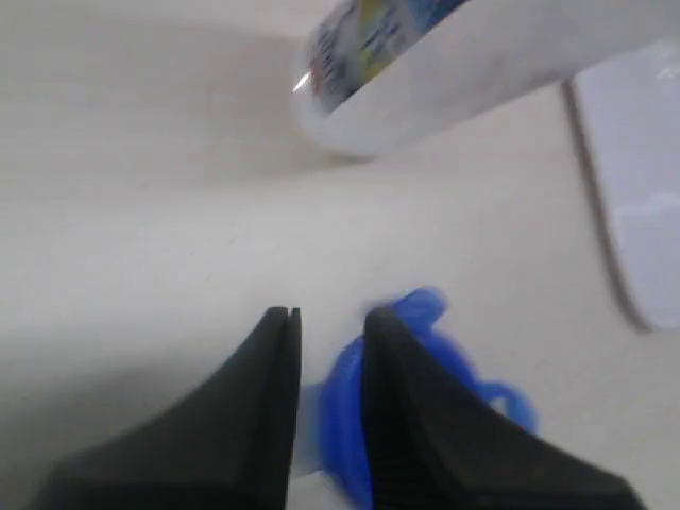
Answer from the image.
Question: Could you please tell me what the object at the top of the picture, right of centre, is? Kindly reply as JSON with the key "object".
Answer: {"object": "white cylindrical container with a colourful label"}

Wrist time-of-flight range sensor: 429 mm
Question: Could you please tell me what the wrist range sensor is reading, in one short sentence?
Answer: The wrist range sensor reads 429 mm.

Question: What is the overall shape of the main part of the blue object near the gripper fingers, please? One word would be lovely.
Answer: Round

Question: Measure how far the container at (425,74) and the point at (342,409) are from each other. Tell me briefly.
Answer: roughly 13.7 cm

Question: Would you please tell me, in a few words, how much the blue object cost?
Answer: Sorry, I can't tell its price.

